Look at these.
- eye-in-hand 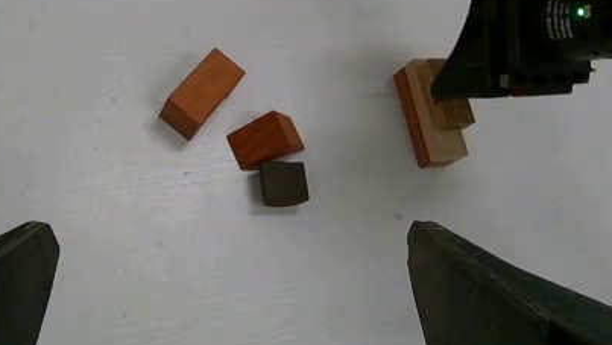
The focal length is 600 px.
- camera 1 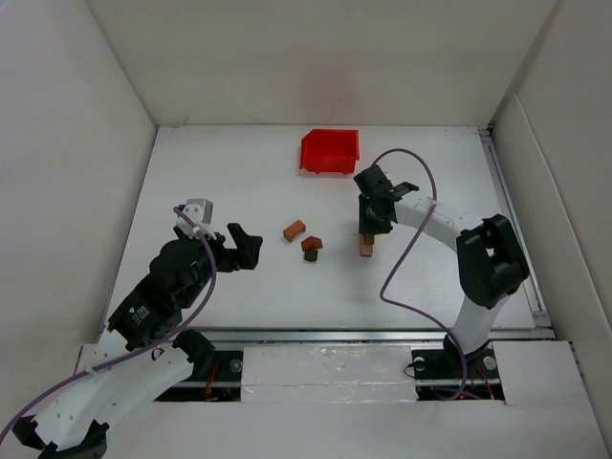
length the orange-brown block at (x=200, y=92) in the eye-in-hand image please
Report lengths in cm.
6.4 centimeters or so.
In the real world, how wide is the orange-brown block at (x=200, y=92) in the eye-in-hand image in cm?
Just about 3.1 centimeters.
